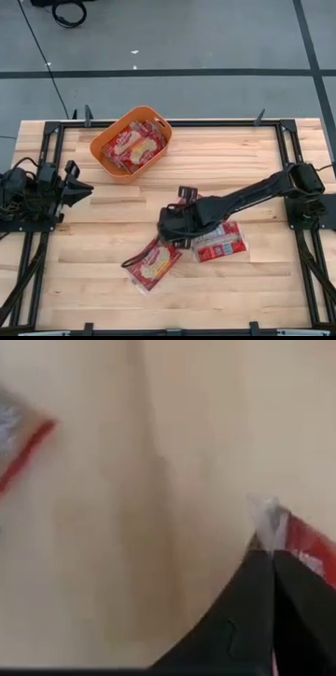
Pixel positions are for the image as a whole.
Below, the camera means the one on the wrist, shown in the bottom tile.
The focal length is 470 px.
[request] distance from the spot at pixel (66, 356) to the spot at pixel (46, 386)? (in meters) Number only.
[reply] 0.015
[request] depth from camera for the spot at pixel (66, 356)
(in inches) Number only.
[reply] 7.4
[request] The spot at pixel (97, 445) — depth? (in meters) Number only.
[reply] 0.191
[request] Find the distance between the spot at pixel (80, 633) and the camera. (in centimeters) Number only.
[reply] 19.0
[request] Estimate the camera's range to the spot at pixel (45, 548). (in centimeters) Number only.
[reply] 18.7
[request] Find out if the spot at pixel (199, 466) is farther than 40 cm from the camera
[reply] No
